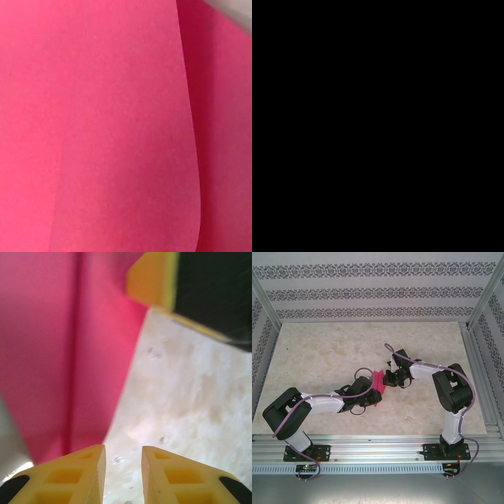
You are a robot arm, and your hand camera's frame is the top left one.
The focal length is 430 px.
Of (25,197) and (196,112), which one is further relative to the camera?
(25,197)

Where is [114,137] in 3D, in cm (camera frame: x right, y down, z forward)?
(-0.2, 0.3, 9.0)

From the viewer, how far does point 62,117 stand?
0.333ft

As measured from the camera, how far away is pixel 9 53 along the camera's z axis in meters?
0.111

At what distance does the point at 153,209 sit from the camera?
87mm

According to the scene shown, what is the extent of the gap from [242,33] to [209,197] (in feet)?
0.100

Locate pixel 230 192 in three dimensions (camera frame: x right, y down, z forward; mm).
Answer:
(20, 13, 79)

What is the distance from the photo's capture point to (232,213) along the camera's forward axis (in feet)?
0.259

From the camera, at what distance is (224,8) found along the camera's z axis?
3.08 inches

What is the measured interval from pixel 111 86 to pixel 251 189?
3.4 cm

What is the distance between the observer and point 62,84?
0.100 meters

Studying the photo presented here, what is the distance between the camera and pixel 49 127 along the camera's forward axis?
0.345 feet

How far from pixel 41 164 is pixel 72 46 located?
0.103 ft

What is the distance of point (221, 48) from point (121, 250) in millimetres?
48

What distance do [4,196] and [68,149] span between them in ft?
0.114

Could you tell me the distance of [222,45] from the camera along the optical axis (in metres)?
0.077

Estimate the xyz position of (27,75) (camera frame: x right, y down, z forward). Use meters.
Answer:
(-0.024, -0.012, 0.108)

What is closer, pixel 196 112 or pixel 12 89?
pixel 196 112

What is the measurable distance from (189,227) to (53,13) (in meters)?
0.056

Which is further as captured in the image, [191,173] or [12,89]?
[12,89]

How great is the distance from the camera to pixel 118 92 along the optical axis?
0.287ft
